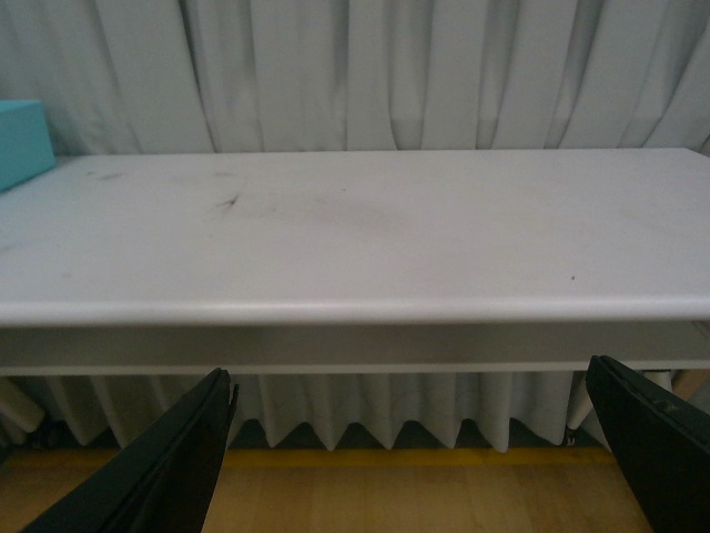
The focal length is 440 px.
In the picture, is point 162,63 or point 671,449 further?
point 162,63

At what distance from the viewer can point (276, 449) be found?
0.951 m

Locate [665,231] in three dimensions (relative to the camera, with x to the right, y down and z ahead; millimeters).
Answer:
(339, -44, 480)

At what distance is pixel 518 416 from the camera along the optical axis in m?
0.955

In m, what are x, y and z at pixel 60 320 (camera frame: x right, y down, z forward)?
(-0.263, 0.043, 0.390)

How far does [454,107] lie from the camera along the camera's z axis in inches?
26.02

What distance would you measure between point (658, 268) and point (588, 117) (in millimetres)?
349

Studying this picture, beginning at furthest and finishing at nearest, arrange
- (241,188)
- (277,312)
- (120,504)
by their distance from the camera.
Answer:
(241,188) > (277,312) > (120,504)

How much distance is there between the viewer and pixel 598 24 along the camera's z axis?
60.3 cm

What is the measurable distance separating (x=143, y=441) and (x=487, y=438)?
3.261 feet

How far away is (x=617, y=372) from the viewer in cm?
9.0

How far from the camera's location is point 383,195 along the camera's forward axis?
563 mm

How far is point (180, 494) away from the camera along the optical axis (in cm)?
7.6

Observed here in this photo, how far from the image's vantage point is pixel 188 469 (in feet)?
0.258

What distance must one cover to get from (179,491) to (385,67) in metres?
0.651

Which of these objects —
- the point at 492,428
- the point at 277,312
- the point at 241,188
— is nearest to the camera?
the point at 277,312

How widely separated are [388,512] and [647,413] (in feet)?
3.080

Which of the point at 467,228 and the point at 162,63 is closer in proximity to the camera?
the point at 467,228

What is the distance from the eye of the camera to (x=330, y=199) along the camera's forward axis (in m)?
0.558

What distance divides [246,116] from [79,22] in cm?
25.0

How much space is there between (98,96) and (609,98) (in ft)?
2.524

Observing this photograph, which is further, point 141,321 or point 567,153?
point 567,153

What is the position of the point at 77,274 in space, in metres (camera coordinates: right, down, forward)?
(-0.275, 0.003, 0.432)
